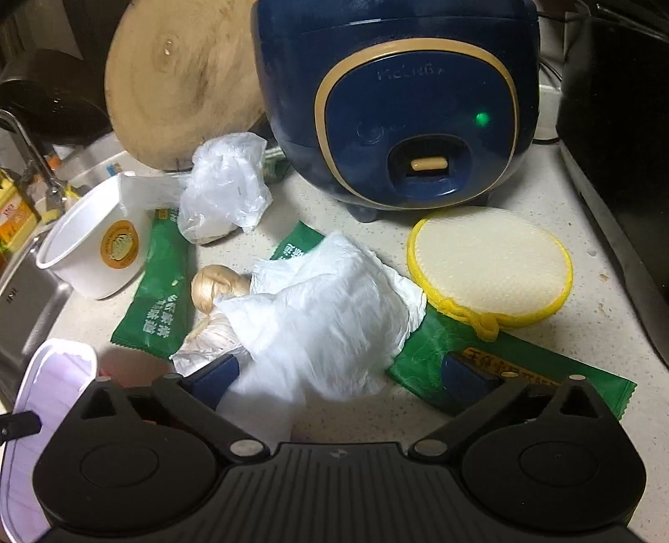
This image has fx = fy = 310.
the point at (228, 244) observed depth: 27.3 centimeters
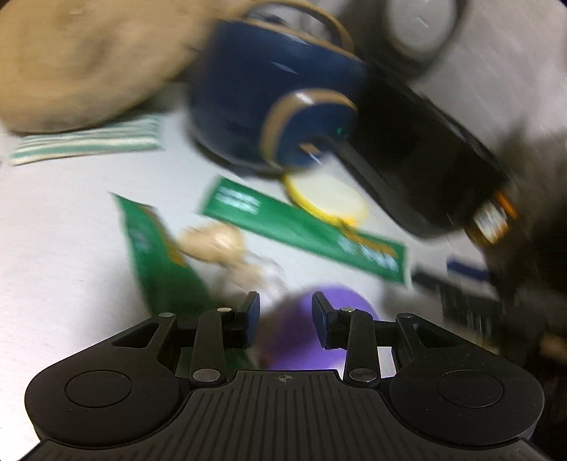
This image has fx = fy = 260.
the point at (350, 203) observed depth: 33.4 centimeters
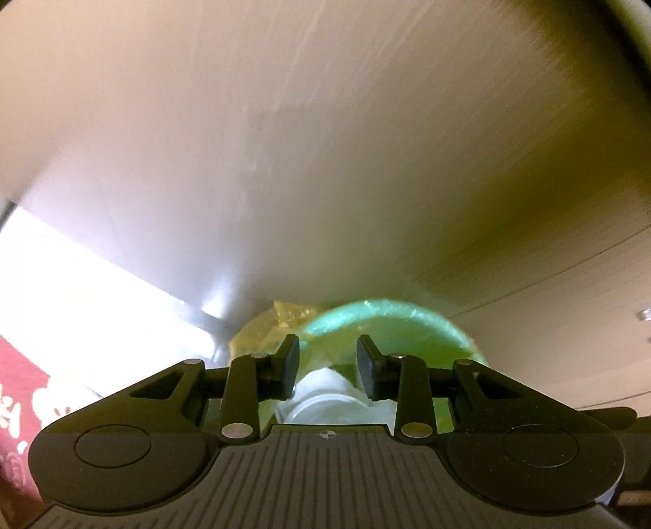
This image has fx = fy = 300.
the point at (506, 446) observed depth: 4.9 centimeters
